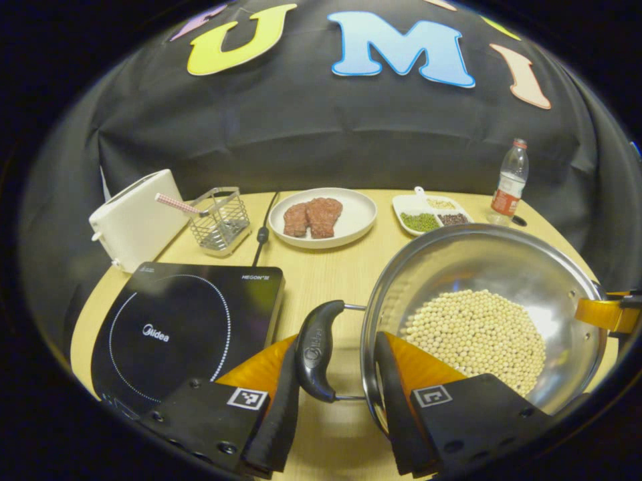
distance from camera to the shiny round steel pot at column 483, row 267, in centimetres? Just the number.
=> 19.3
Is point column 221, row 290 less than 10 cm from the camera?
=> No.
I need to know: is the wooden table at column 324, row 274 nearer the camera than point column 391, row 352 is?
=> No.
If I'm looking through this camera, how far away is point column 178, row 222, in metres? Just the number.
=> 0.454
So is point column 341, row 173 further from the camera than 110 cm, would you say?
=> No.
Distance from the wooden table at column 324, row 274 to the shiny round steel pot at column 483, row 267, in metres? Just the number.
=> 0.221
